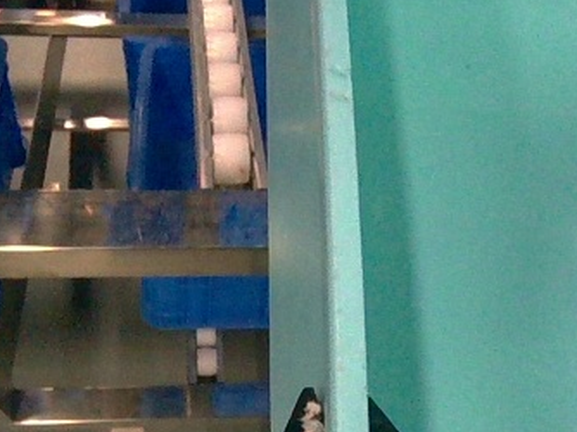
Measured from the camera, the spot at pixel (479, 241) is 193 mm away.
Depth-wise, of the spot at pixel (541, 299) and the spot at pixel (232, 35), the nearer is the spot at pixel (541, 299).
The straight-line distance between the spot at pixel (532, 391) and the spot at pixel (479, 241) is 42 mm.
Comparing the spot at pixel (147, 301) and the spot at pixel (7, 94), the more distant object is the spot at pixel (7, 94).
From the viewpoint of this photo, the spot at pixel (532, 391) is 180 mm away.
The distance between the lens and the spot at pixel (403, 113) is 204 mm.
